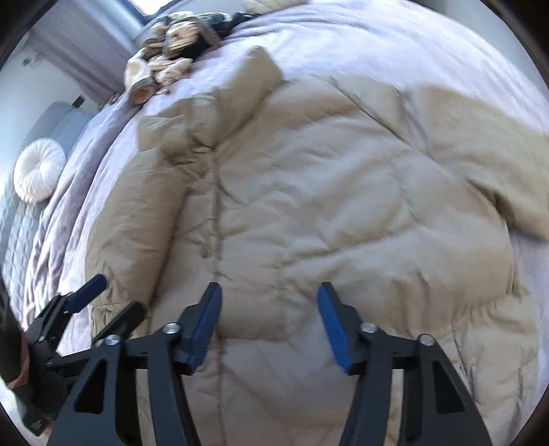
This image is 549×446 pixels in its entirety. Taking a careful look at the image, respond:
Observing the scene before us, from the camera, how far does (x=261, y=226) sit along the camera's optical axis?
0.19m

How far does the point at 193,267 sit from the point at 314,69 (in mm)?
338

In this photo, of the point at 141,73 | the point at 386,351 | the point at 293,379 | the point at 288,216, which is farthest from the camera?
the point at 141,73

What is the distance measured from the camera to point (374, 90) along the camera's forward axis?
179mm

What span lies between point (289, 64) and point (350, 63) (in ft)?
0.36

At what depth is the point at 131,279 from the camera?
0.17 meters

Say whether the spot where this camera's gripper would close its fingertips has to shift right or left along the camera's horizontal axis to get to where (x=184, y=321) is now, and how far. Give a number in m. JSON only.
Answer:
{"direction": "left", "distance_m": 0.038}

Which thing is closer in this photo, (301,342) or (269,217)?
(301,342)

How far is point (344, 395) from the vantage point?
10.2 centimetres

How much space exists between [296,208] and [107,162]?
65.2 centimetres

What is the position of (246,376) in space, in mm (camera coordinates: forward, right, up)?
(135, -17, -110)

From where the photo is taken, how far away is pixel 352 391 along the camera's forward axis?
0.332 ft

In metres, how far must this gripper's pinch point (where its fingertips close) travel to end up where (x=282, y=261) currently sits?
0.04

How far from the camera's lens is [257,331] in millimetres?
150

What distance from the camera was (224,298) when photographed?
0.17m

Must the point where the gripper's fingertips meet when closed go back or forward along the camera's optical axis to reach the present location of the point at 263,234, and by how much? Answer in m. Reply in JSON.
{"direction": "forward", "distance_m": 0.057}

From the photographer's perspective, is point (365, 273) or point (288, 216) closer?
point (365, 273)

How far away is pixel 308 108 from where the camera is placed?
0.20m

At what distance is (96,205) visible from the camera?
44.0 cm

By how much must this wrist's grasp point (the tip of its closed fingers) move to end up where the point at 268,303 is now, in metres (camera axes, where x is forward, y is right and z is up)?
(0.027, -0.001, -0.017)

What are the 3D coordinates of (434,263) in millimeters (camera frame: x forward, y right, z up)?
(109, 112, -20)

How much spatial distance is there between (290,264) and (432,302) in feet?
0.36

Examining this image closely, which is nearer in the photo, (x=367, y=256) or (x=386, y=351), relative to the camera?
(x=386, y=351)

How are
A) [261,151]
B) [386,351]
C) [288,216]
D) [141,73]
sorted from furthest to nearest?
[141,73] > [261,151] > [288,216] > [386,351]

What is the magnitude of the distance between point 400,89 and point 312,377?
13.01 inches

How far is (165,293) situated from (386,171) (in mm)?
244

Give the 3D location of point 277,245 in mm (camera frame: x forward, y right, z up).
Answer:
(174, 7, -10)
